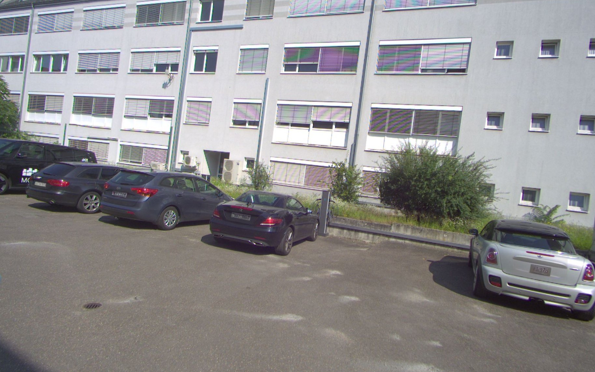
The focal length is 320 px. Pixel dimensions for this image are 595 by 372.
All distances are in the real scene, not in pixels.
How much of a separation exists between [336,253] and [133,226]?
5.34 metres

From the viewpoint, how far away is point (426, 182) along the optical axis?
1017cm

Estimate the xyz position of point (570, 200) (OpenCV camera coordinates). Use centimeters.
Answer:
(1131, 59, 1312)

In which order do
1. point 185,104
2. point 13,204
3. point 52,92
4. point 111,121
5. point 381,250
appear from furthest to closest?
point 52,92 > point 111,121 > point 185,104 > point 13,204 > point 381,250

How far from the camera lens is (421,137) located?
15400mm

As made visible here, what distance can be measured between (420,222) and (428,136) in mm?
5335

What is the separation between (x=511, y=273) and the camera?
17.1 feet

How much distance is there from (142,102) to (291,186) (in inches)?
480

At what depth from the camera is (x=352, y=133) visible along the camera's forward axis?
1648 cm

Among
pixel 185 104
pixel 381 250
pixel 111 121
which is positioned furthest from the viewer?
pixel 111 121

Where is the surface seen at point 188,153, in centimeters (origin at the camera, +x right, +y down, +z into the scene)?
(-685, -197, 2044)

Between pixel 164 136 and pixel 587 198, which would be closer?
pixel 587 198

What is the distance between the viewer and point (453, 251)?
9.57m

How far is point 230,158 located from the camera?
62.4 ft

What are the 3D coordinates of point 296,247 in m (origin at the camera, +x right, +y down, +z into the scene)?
(-0.01, 1.54, 8.40)

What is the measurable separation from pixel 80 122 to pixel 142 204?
21.0 m

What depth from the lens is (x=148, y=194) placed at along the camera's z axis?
7927 mm

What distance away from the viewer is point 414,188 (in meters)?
10.6

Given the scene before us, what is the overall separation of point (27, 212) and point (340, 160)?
1245 centimetres

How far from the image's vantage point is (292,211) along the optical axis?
7.67m

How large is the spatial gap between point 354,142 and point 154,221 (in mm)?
11057

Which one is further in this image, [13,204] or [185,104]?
[185,104]
